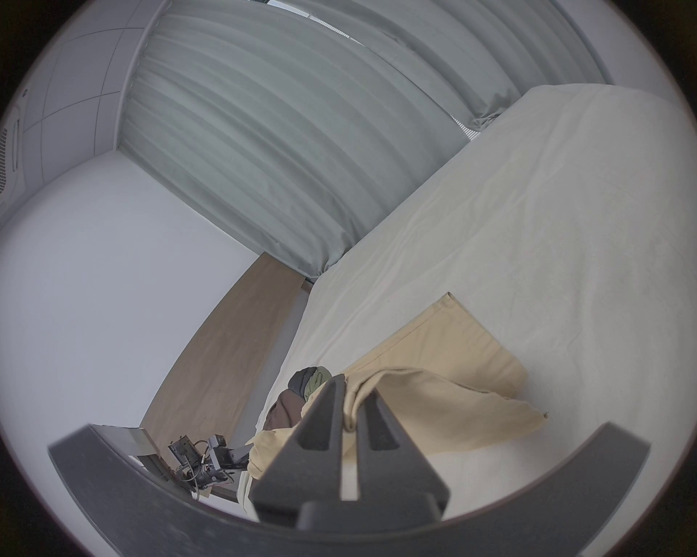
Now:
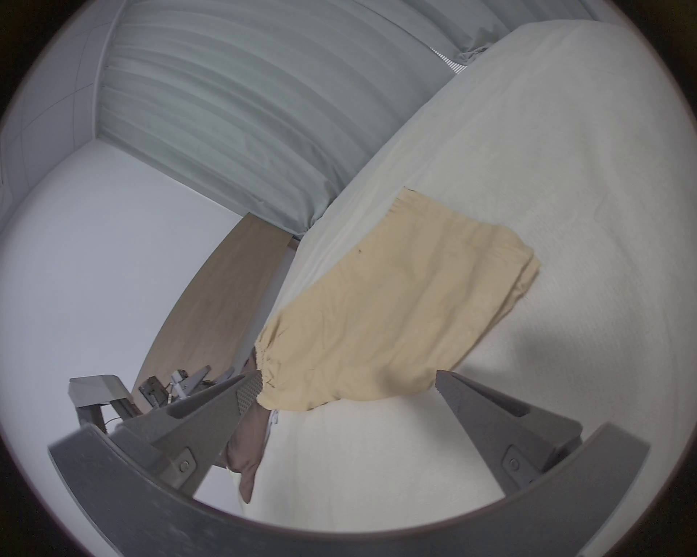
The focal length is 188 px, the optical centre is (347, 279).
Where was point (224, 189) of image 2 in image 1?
[243, 227]
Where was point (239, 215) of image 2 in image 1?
[255, 254]
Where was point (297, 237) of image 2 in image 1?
[310, 280]
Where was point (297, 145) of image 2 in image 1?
[319, 196]
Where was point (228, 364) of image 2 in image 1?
[242, 404]
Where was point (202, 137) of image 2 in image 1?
[227, 174]
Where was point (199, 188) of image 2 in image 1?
[218, 222]
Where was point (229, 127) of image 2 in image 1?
[255, 170]
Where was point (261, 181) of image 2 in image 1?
[280, 225]
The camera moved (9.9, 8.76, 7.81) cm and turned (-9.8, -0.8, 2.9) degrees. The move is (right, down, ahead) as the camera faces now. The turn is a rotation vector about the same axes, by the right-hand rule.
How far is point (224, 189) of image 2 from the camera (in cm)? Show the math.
Match in image 1: (243, 227)
Lens distortion: too large to triangulate
Estimated depth ≈ 112.6 cm
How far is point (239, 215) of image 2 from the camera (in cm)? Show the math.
Match in image 1: (255, 254)
Lens distortion: too large to triangulate
Estimated depth ≈ 128.6 cm
